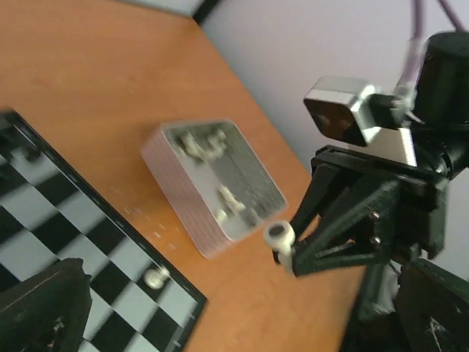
What's the approach-axis offset to the cream-white pawn at pixel (155, 277) from the fingertips?
[A] 173 mm [B] 340 mm
A
How far ahead of the fingertips is the board at pixel (36, 216), measured along the gripper's pointing direction?
[A] 107 mm [B] 163 mm [C] 247 mm
B
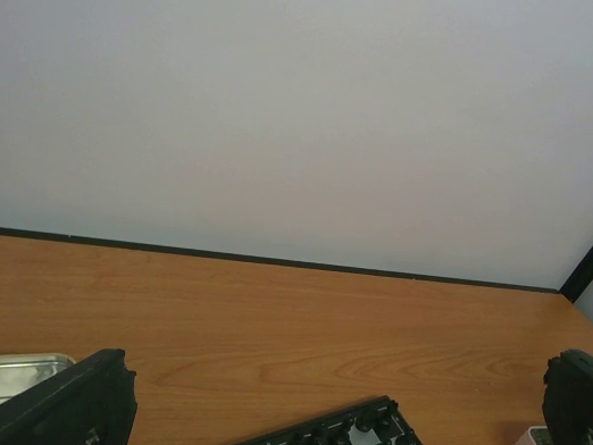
What's the approach-axis offset to the silver tray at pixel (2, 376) from the fingertips?
[A] 94 mm [B] 187 mm
B
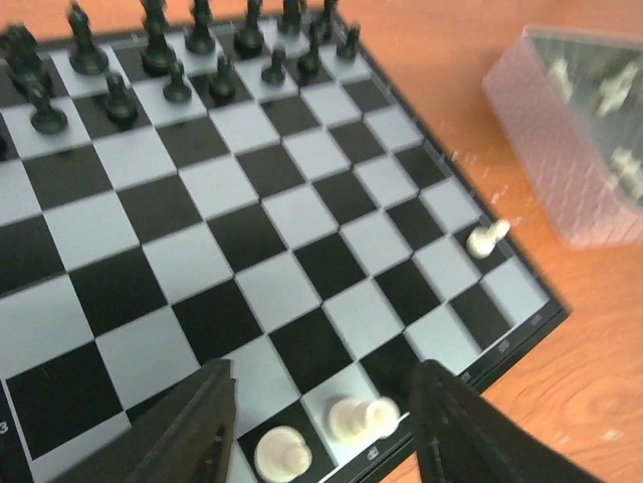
What's the approach-axis offset to the cream-white pawn at pixel (282, 453) from the fingertips?
[A] 63 mm [B] 14 mm [C] 30 mm
C
